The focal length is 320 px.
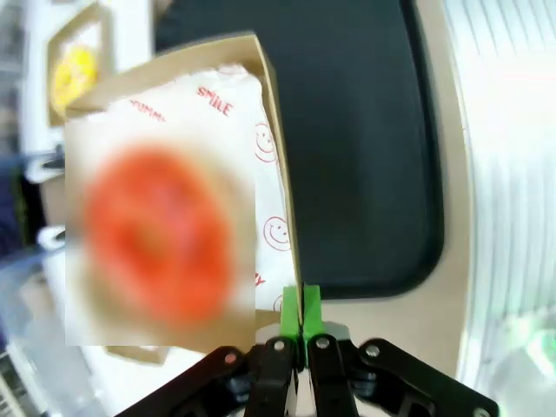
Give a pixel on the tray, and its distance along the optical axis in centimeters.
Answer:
(365, 130), 26.8 centimeters

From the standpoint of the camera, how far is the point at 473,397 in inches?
2.50

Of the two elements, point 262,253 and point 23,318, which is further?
point 23,318

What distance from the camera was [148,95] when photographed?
14.9 cm

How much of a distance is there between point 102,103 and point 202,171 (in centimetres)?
8.2

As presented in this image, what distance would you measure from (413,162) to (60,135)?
447 mm

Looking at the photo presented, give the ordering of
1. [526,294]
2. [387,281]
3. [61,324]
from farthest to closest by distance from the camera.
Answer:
[61,324]
[526,294]
[387,281]

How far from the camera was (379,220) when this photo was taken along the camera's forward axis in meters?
0.28

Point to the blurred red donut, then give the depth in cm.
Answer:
[157,235], 15.1 cm

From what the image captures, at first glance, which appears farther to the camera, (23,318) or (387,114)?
(23,318)

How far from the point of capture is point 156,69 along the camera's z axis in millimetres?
139

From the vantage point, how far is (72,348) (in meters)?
0.45

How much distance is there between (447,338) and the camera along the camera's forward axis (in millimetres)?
278

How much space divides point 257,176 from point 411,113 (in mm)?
185

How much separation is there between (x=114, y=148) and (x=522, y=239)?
465mm

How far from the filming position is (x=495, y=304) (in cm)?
37.5

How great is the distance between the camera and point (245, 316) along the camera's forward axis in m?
0.15

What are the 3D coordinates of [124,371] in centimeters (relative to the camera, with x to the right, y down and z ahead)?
(-25.9, 26.8, 44.3)

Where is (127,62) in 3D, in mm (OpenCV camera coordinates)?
(-182, -183, 320)
